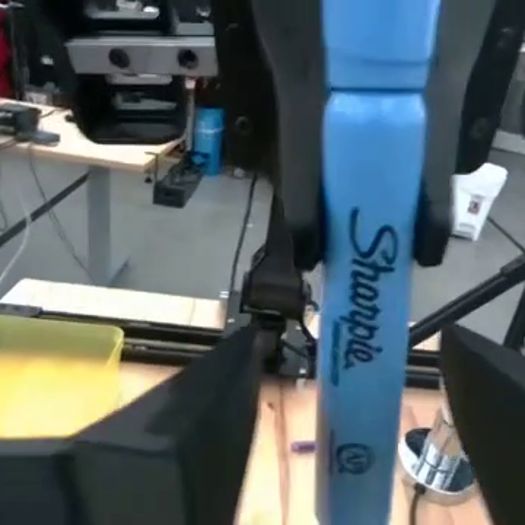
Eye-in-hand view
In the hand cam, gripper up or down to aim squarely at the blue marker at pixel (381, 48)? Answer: up
